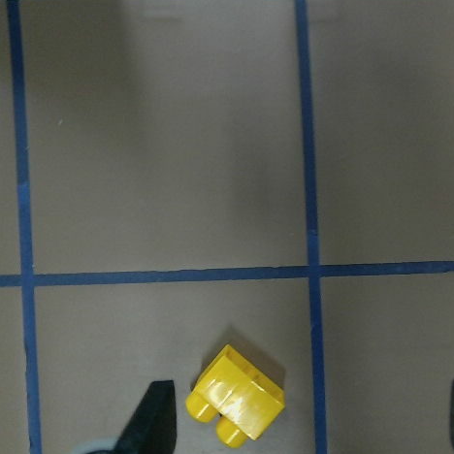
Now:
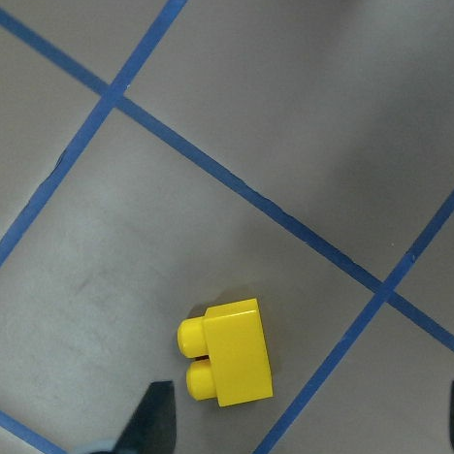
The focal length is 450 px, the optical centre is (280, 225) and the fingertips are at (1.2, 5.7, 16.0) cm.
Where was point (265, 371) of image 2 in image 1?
[265, 394]
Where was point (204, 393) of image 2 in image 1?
[237, 440]
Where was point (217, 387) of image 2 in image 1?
[242, 428]
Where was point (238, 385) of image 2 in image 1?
[256, 417]
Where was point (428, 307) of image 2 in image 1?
[351, 258]
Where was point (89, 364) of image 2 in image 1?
out of view
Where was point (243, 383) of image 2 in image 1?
[259, 413]
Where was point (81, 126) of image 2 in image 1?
[22, 316]
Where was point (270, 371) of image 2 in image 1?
[276, 387]
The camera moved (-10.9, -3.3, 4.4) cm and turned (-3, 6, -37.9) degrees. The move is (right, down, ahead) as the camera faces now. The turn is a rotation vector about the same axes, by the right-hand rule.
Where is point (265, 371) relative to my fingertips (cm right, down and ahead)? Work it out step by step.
Match in image 1: (265, 394)
Lens distortion: small
With the camera's turn undone = (265, 394) rotated by (3, -6, 37.9) degrees = (127, 313)
Shift in x = 127 - 265 = -138 px
Pixels from centre = 127 - 280 = -153 px
Depth = (focal length * move right - pixels from centre * move ahead) / shift = (450 * (-10.9) - (-153) * 4.4) / (-138) = (-4905 - (-673.2)) / (-138) = -4231.8 / (-138) = 30.7 cm
Right of the camera = (x - centre x) * depth / focal length = (265 - 280) * 30.7 / 450 = -1.0 cm
Down from the camera = (y - centre y) * depth / focal length = (371 - 225) * 30.7 / 450 = 10.0 cm
From the fingertips = (right, down, depth) - fingertips = (-1.0, 10.0, 30.7) - (1.2, 5.7, 16.0) = (-2.2, 4.3, 14.7) cm
Would the fingertips close on that exact spot? no
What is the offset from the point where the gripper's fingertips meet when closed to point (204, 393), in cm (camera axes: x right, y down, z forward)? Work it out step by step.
Match in image 1: (237, 440)
Lens distortion: small
With the camera's turn undone = (237, 440) rotated by (3, -6, 37.9) degrees = (76, 332)
Shift in x = 76 - 204 = -128 px
Pixels from centre = 76 - 280 = -204 px
Depth = (focal length * move right - pixels from centre * move ahead) / shift = (450 * (-10.9) - (-204) * 4.4) / (-128) = (-4905 - (-897.6)) / (-128) = -4007.4 / (-128) = 31.3 cm
Right of the camera = (x - centre x) * depth / focal length = (204 - 280) * 31.3 / 450 = -5.3 cm
Down from the camera = (y - centre y) * depth / focal length = (393 - 225) * 31.3 / 450 = 11.7 cm
From the fingertips = (right, down, depth) - fingertips = (-5.3, 11.7, 31.3) - (1.2, 5.7, 16.0) = (-6.5, 6.0, 15.3) cm
Would the fingertips close on that exact spot? no
